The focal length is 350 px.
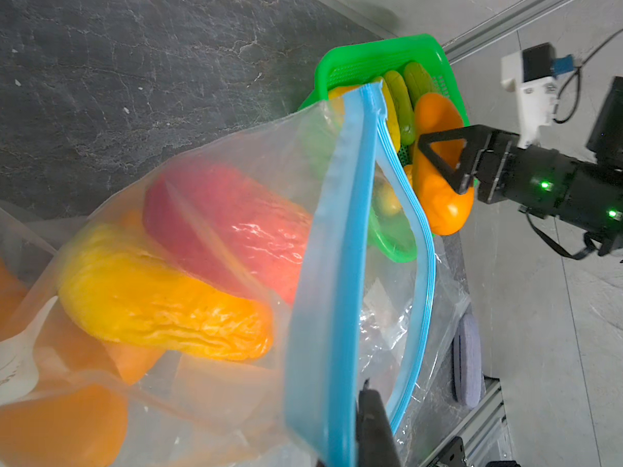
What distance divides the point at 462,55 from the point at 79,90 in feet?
2.518

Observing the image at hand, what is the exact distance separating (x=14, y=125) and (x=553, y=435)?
971mm

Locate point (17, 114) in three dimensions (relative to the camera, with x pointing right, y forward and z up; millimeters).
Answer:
(-224, 299, 87)

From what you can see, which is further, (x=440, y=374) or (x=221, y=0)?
(x=440, y=374)

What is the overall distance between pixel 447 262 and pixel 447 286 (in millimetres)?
77

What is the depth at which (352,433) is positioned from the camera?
7.5 cm

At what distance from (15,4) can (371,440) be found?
0.401 meters

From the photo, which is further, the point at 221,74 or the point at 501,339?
the point at 501,339

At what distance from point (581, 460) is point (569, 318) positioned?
0.273 meters

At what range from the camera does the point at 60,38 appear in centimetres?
32.3

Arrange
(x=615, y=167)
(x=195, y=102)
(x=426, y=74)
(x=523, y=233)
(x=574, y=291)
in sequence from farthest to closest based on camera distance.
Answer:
(x=523, y=233)
(x=574, y=291)
(x=426, y=74)
(x=195, y=102)
(x=615, y=167)

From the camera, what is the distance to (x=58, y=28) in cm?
32.3

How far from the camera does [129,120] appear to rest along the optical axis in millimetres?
348

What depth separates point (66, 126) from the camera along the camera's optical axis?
31.7 cm

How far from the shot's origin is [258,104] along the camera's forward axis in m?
0.443

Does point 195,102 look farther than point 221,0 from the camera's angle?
No

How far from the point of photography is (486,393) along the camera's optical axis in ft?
2.346

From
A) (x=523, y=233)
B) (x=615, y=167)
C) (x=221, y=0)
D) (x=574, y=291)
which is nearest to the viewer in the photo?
(x=615, y=167)

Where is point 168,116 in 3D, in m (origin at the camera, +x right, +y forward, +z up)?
(-0.141, 0.370, 0.112)

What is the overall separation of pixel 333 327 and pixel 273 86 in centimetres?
43.1

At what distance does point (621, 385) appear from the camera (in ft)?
1.939

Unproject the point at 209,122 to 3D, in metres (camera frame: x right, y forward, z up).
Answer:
(-0.109, 0.397, 0.116)

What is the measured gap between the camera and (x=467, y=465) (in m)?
0.627
